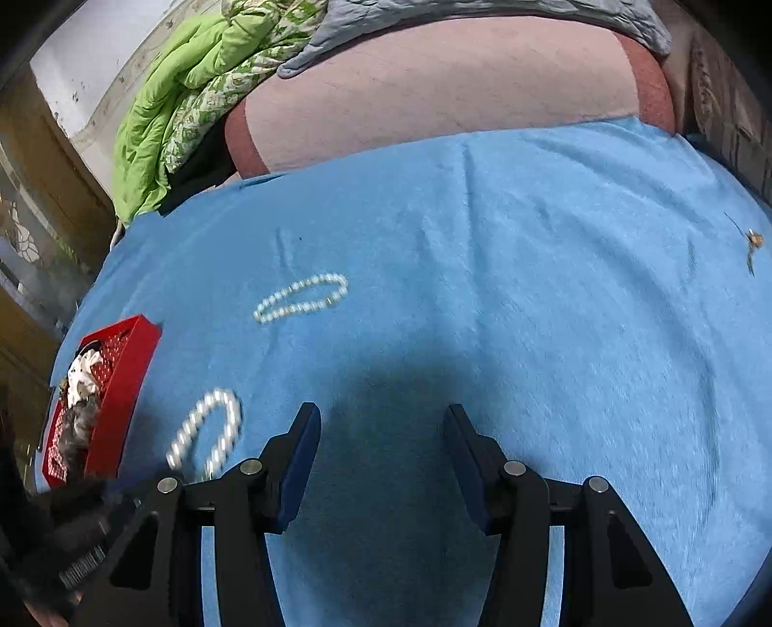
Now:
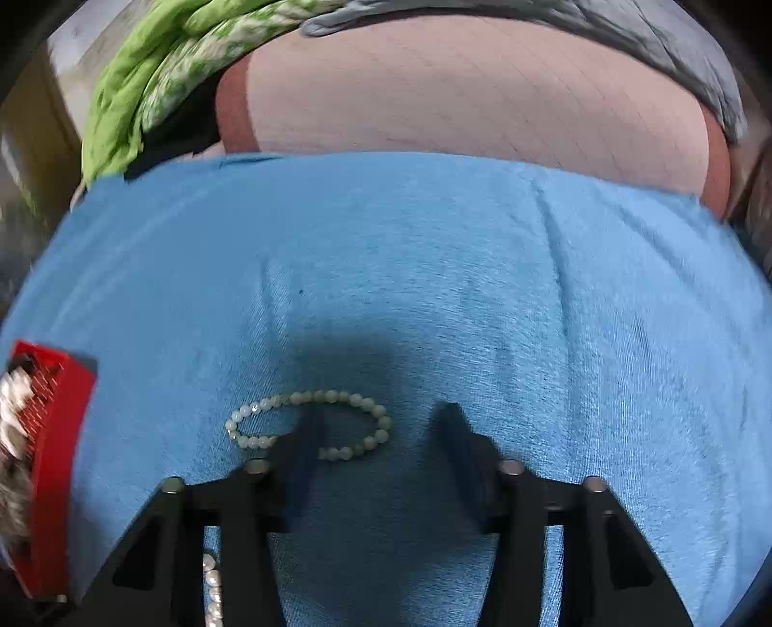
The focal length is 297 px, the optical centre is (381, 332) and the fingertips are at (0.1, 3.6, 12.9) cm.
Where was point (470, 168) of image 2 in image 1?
[420, 149]
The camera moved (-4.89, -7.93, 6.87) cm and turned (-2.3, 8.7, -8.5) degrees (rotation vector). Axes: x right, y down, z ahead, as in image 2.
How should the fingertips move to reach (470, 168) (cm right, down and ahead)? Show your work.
In image 1: (420, 149)
Lens distortion: large, but it has little effect on this depth
With the camera's turn undone = (420, 149) rotated by (2.3, -8.7, 8.5) degrees = (403, 140)
Parallax in x = 403 − 470 = -67 px
Pixels from centre = 403 − 381 = 22 px
Depth = (focal length × move right − pixels from centre × move ahead) / parallax = (297 × (-4.89) − 22 × 6.87) / (-67) = (-1452.33 − 151.14) / (-67) = -1603.47 / (-67) = 23.9 cm
Right of the camera ≈ 8.4 cm
Down from the camera ≈ -15.4 cm
Offset = (right, down, depth) − fingertips = (8.4, -15.4, 23.9) − (0.1, 3.6, 12.9) = (8.3, -19.0, 11.0) cm
Between the fingers? no
